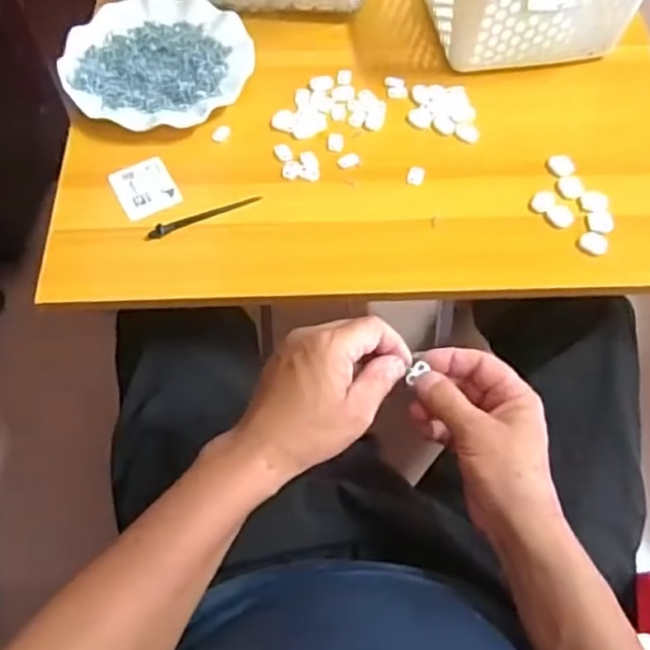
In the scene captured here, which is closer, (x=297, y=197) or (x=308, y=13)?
(x=297, y=197)

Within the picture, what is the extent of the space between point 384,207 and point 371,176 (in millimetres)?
35

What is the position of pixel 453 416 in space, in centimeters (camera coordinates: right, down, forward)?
(8.5, 6.1, 43.4)

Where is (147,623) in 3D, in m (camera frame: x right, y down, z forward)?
(-0.098, 0.165, 0.362)

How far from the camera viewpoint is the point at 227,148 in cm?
61.2

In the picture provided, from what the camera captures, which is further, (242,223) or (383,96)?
(383,96)

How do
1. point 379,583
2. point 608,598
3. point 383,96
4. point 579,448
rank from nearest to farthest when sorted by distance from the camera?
point 608,598 → point 379,583 → point 579,448 → point 383,96

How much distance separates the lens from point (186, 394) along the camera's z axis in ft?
1.845

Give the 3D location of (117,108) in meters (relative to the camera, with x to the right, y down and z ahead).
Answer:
(-0.196, -0.205, 0.618)

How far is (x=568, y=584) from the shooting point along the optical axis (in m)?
0.387

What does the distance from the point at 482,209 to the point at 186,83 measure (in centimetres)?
31.1

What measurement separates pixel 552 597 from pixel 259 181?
409mm

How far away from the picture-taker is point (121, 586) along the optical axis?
363 millimetres

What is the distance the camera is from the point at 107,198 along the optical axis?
586 mm

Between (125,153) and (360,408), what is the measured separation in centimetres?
35.1

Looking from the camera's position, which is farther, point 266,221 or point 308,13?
point 308,13

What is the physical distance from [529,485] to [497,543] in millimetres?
46

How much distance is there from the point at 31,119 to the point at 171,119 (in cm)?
59.7

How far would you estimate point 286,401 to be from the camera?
0.407 m

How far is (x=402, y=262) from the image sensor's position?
22.83 inches

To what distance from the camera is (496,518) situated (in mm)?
411

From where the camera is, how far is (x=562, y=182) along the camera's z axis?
1.956 feet

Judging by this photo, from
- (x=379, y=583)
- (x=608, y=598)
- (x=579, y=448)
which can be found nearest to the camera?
(x=608, y=598)
